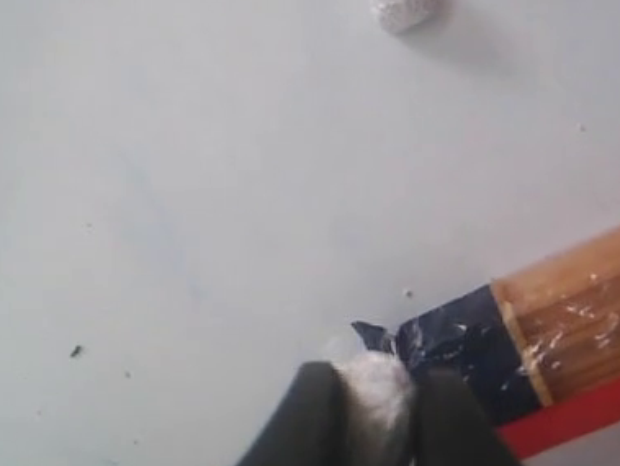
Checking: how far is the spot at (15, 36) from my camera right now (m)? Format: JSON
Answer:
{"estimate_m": 0.258}
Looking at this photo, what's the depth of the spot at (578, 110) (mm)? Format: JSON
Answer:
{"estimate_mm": 212}
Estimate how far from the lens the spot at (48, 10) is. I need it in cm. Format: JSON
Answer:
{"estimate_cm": 25.6}
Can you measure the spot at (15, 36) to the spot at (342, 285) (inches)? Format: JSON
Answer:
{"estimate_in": 5.0}
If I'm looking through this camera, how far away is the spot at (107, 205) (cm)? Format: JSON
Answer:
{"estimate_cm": 24.6}
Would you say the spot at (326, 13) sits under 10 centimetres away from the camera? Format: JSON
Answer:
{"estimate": false}
